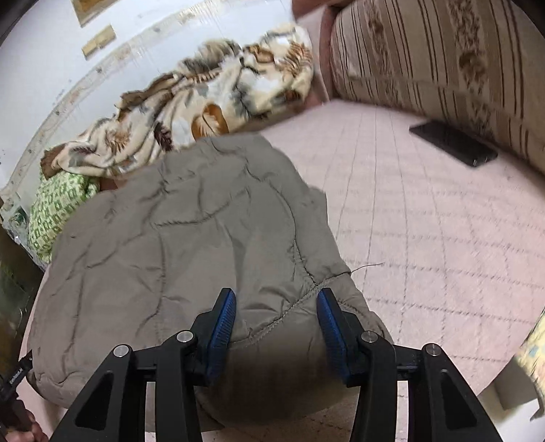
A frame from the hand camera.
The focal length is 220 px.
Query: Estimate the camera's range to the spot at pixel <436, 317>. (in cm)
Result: 12 cm
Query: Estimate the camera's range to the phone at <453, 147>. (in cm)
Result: 24 cm
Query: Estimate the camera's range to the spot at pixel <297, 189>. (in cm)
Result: 16 cm
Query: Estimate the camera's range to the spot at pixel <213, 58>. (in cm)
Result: 63 cm
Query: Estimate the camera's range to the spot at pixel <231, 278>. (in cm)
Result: 12 cm
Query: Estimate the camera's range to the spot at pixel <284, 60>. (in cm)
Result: 56 cm
